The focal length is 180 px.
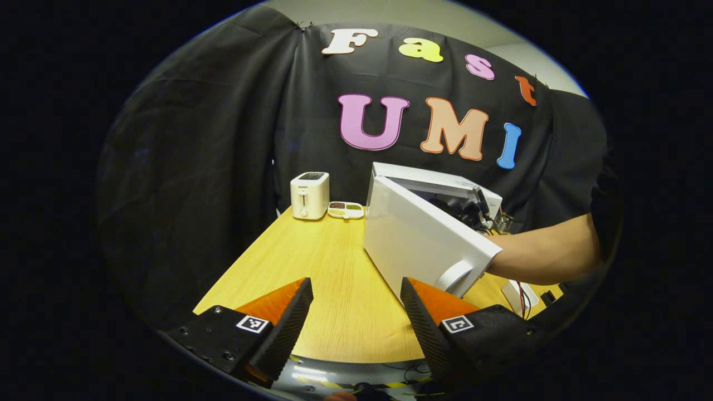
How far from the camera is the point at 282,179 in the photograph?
0.794 m

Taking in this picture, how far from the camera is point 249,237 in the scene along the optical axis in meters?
0.683

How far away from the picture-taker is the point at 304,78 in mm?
611

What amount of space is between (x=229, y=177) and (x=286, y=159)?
301 millimetres

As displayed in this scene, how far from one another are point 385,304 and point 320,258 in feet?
0.717

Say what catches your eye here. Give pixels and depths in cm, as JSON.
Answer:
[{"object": "small divided dish", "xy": [346, 209], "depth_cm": 72.9}, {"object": "white microwave", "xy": [440, 187], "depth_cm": 43.7}, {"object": "wooden desk", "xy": [312, 262], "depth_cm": 42.3}, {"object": "white toaster", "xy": [309, 194], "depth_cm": 58.9}]

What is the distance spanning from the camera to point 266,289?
0.303 metres

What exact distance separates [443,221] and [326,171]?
67.5 centimetres

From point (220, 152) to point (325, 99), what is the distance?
20.29 inches

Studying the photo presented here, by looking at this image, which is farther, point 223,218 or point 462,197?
point 223,218

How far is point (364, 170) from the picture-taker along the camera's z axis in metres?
0.797

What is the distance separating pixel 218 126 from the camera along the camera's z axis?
39.9 cm

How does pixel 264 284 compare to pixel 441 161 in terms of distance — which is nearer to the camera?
pixel 264 284

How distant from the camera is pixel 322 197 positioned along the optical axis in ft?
2.101

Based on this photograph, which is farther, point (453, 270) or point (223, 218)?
point (223, 218)

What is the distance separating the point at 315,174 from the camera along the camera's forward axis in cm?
72.6

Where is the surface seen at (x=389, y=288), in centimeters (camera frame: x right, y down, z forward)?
(7.5, 22.1, 36.2)

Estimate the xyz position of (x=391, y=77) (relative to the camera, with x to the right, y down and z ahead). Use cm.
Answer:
(15.7, -64.3, 59.5)
